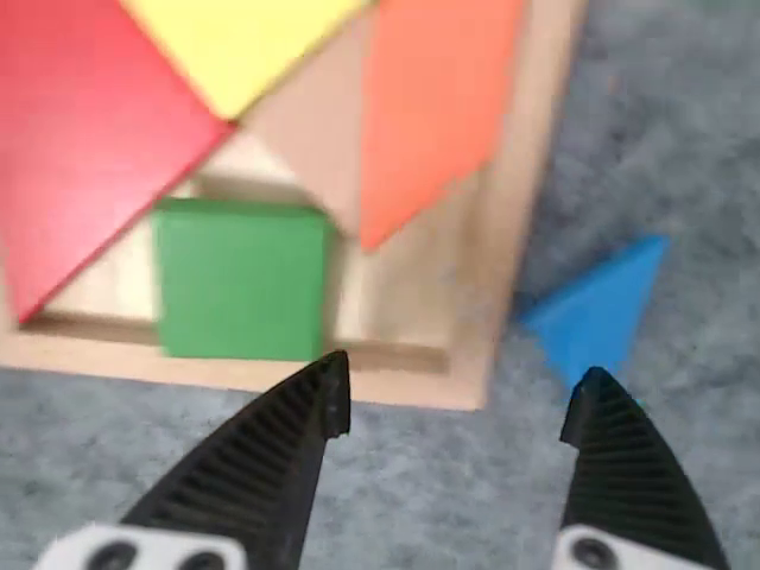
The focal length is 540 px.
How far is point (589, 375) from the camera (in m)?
0.114
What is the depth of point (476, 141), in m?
0.113
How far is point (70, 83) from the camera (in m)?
0.110
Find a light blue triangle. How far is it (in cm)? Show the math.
Pixel: (600, 314)
Edges: (589, 271), (631, 339)
Apparent span = sqrt((631 - 589)^2 + (339 - 271)^2) = 80 px
True span ≈ 2.0 cm
Distance from the camera = focal length * true span / apparent span = 540 * 2.0 / 80 = 13.5 cm
